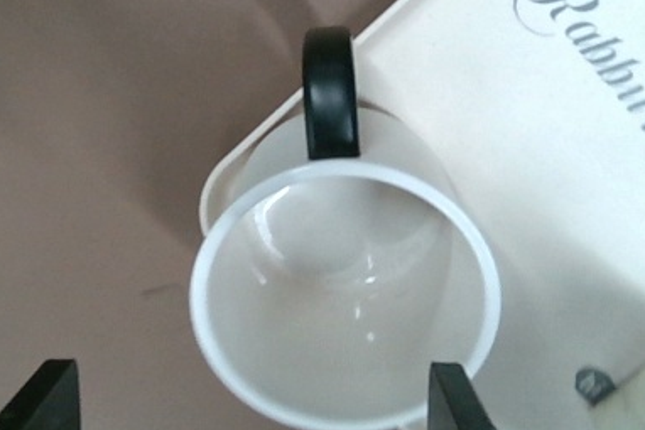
If this scene were split into depth-ordered layers for compositing, would the layer for the black handle sit above the layer for the cup? Answer in JSON.
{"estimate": "yes"}
If the cup and the black handle swapped places, would the cup end up farther from the camera than it is now? Answer in JSON.
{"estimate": "no"}
If you cropped rows off the bottom of the photo one at a time, which of the cup or the black handle would disappear first? Answer in JSON.
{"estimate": "the cup"}
